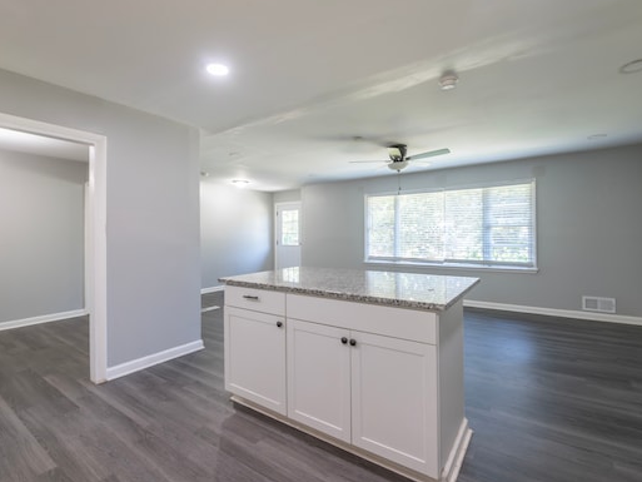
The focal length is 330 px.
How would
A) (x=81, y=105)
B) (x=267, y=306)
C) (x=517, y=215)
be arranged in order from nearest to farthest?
1. (x=267, y=306)
2. (x=81, y=105)
3. (x=517, y=215)

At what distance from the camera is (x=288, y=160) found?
16.6 feet

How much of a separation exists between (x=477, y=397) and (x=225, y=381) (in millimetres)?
1903

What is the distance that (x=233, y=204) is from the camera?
7.66 m

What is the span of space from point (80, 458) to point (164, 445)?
43 centimetres

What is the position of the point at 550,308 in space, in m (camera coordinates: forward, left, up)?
(5.00, -3.37, -0.99)

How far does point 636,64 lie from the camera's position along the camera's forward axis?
2.28 metres

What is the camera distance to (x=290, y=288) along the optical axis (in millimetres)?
2056

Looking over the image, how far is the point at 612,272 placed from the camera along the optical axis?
15.1ft

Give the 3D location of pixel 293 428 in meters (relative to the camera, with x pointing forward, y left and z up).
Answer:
(2.18, 0.18, -1.21)

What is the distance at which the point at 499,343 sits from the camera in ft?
12.4

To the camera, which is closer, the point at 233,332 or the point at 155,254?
the point at 233,332

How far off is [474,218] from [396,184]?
1.57m

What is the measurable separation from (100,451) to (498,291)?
17.7 ft

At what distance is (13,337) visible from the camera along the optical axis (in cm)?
399

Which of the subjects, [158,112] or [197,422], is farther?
[158,112]

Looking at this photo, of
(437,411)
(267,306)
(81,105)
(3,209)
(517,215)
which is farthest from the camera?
(517,215)

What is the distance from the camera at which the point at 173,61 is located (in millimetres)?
2173

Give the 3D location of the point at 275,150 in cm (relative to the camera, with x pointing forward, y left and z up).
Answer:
(447, 61, 122)

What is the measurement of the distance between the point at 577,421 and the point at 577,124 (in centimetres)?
289

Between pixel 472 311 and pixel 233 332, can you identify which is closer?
pixel 233 332

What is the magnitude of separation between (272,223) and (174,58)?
6660 millimetres

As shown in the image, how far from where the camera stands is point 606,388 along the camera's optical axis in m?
2.70
